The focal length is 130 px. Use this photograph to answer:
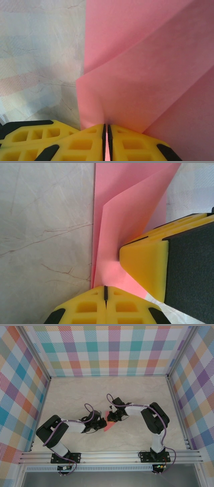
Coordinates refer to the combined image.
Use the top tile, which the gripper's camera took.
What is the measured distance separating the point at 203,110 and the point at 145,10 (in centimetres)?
4.8

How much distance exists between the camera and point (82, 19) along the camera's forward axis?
0.250ft

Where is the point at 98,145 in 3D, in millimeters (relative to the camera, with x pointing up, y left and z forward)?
(-31, 3, 62)

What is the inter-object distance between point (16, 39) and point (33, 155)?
0.11m

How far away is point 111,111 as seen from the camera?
85 mm

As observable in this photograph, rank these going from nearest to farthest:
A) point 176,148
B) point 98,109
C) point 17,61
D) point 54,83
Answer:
point 176,148
point 98,109
point 54,83
point 17,61

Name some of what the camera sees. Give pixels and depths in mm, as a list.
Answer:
- paper (150, 84): 64 mm

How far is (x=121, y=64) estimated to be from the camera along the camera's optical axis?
70 millimetres

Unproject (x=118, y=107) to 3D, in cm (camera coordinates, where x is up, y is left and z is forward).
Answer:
(-1.6, -0.8, 8.0)

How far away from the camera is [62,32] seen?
0.295 feet

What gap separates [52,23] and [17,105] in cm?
18.4

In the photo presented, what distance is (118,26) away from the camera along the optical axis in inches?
2.52

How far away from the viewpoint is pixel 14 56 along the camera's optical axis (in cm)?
15.4

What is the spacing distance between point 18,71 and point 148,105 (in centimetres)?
16.3

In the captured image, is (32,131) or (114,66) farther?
(32,131)

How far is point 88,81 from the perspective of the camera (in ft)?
0.29

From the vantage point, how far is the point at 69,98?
4.43 inches

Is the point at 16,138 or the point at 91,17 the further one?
the point at 16,138
